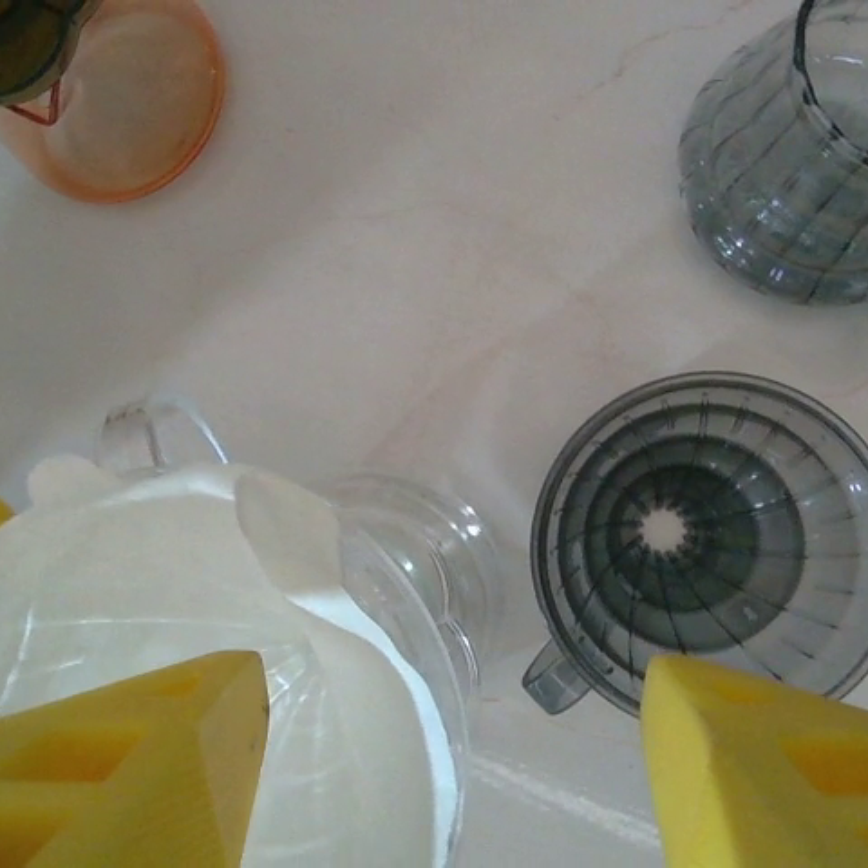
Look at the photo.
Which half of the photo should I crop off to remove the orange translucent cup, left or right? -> left
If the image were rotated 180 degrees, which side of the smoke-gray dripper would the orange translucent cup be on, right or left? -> right
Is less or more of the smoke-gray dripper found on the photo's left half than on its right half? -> less
